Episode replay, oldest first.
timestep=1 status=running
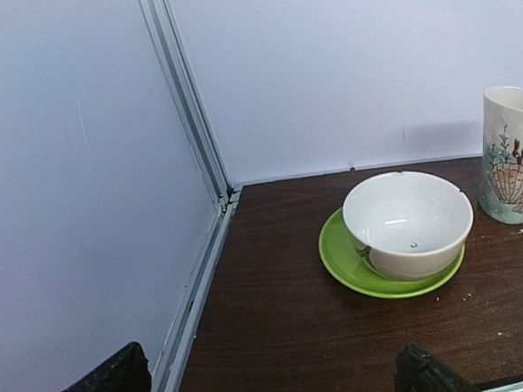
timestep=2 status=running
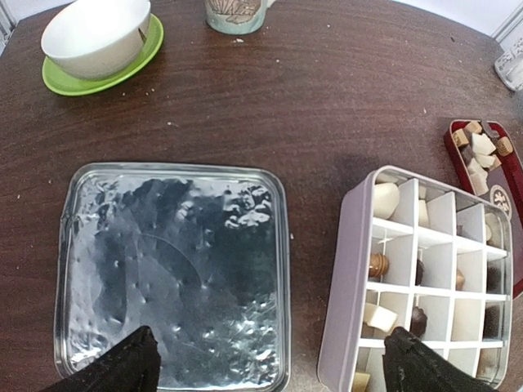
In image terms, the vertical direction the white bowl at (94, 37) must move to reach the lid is down.
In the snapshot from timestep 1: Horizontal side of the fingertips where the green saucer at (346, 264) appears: right
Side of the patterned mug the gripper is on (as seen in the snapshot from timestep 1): left
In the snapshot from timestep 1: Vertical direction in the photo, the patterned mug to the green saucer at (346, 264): down.
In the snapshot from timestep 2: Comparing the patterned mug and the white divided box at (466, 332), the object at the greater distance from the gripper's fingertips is the patterned mug.
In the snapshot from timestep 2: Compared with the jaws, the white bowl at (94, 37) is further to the left in the image.
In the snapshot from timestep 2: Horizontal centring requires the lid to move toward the right.
